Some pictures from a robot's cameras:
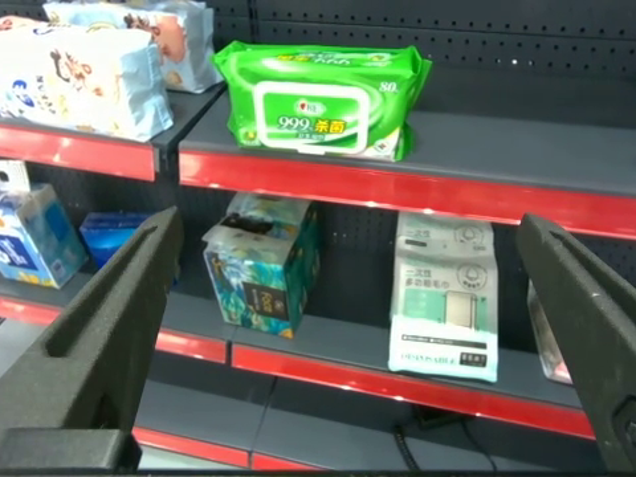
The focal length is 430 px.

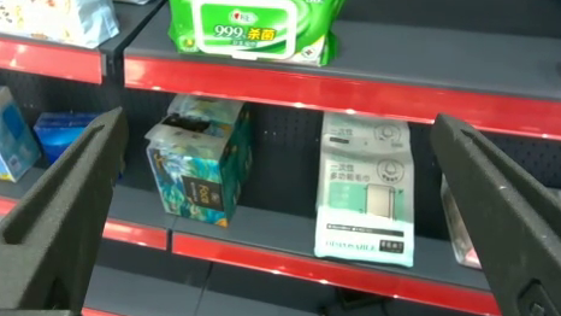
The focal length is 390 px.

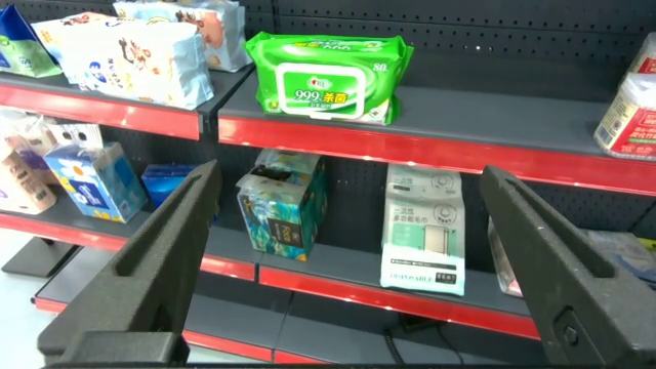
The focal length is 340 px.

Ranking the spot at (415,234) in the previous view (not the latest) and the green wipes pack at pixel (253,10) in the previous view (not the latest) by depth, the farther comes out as the spot at (415,234) in the previous view (not the latest).
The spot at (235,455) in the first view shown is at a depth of 91 cm.
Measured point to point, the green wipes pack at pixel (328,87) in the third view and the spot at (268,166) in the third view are 31 cm apart.
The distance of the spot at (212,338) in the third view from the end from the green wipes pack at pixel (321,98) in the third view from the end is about 47 cm.
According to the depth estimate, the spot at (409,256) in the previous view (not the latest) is 70 cm from the camera.
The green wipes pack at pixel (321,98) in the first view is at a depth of 42 cm.
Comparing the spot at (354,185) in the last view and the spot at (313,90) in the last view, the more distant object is the spot at (354,185) in the last view.
